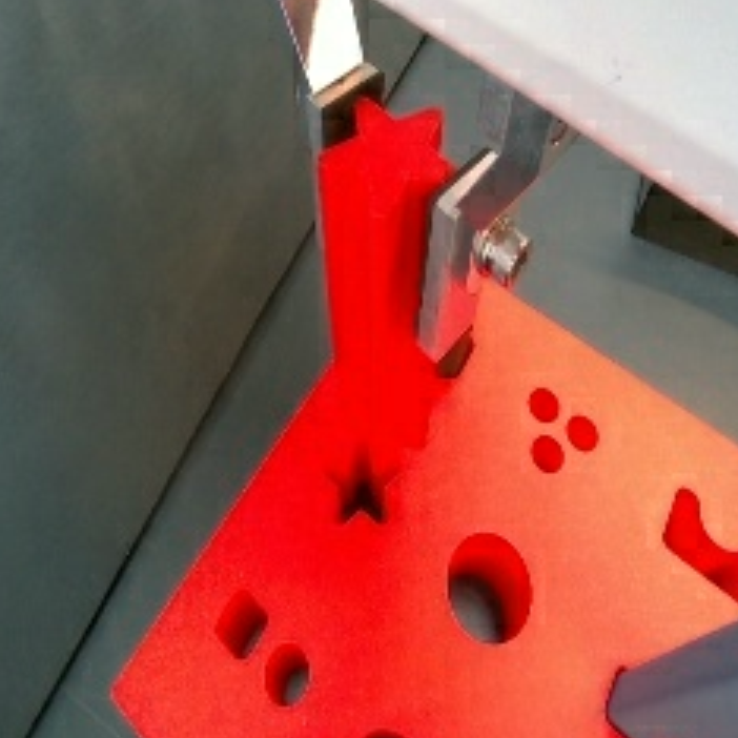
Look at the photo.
Operator: The spot at pixel x=635, y=512 is how far from the board seen at x=594, y=540? (in cm)
Robot: Around 2.3 cm, point to point.
